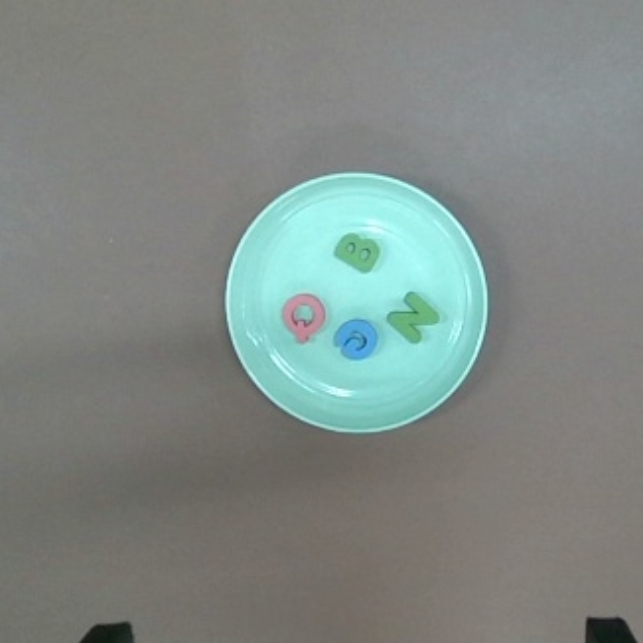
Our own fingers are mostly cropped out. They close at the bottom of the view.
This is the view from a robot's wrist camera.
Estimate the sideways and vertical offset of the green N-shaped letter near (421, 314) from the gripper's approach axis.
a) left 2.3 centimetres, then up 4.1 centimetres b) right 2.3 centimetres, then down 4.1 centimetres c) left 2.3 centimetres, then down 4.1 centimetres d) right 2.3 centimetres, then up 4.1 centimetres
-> d
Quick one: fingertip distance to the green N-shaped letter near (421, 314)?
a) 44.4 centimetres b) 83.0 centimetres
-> a
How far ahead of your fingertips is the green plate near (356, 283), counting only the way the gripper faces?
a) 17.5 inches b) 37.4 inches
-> a
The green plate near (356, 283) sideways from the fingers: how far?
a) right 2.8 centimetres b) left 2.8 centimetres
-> b
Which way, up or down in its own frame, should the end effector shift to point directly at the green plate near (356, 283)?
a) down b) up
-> b
